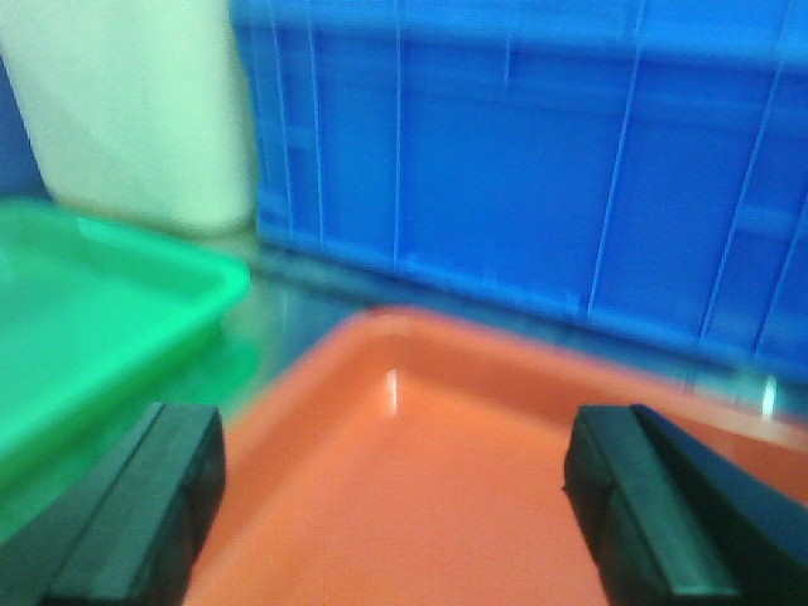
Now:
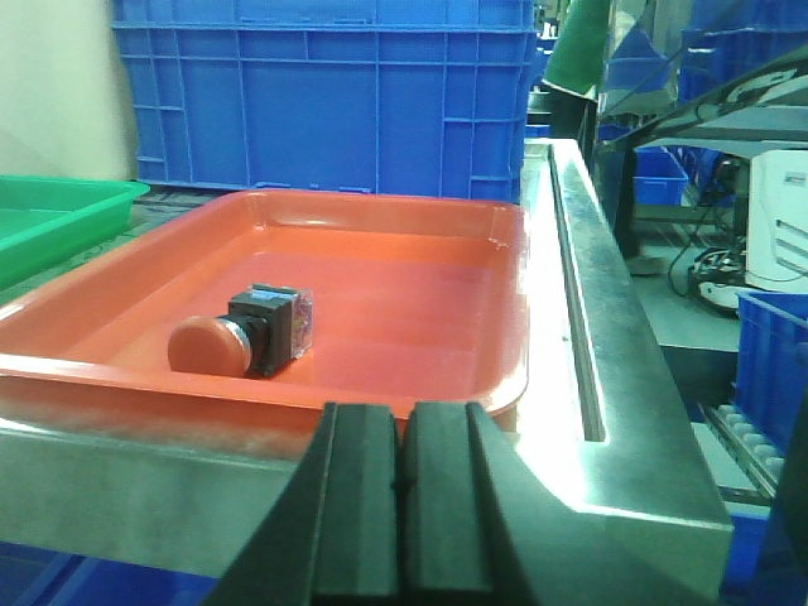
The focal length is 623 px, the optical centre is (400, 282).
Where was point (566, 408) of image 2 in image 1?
out of view
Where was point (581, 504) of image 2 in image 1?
out of view
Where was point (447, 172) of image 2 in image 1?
[723, 309]
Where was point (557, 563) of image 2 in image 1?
out of view
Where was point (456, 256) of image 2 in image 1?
hidden
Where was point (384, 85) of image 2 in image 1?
[632, 148]
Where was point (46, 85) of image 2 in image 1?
[145, 95]
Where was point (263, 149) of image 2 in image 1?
[420, 214]
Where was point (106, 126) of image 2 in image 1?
[221, 151]
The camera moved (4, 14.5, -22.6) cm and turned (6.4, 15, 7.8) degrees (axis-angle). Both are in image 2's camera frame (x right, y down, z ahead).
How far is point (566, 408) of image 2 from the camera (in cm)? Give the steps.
Same point in image 1: out of view, so can't triangulate
Depth by eye ≈ 27.0 cm
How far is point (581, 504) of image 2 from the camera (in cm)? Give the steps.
Same point in image 1: out of view, so can't triangulate
Depth by eye ≈ 19.9 cm
